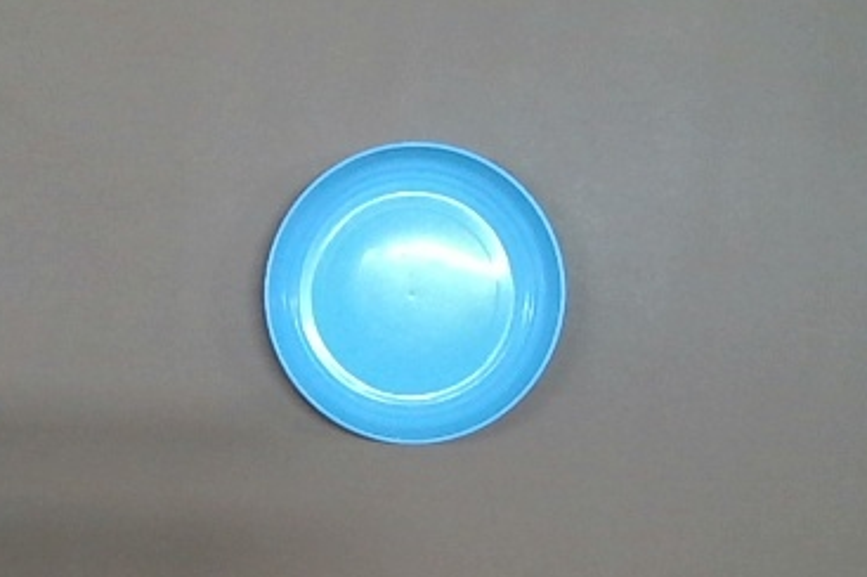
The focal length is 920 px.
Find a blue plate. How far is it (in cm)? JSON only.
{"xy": [414, 270], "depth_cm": 61.8}
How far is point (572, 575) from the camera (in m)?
0.634
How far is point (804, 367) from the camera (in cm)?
61.8
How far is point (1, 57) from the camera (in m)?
0.619
